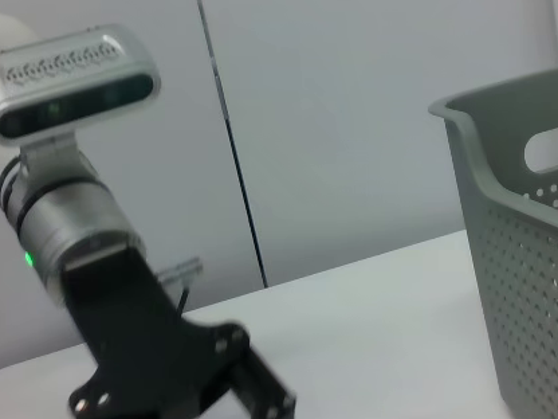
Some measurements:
Which is further into the scene, the point at column 553, row 58 or the point at column 176, row 339?
a: the point at column 176, row 339
b: the point at column 553, row 58
=> b: the point at column 553, row 58
Which is further into the scene, the point at column 258, row 275 or the point at column 541, row 250?
a: the point at column 258, row 275
b: the point at column 541, row 250
=> a: the point at column 258, row 275
Which is further into the scene, the point at column 386, row 237 or the point at column 311, row 316?
a: the point at column 386, row 237
b: the point at column 311, row 316
=> a: the point at column 386, row 237
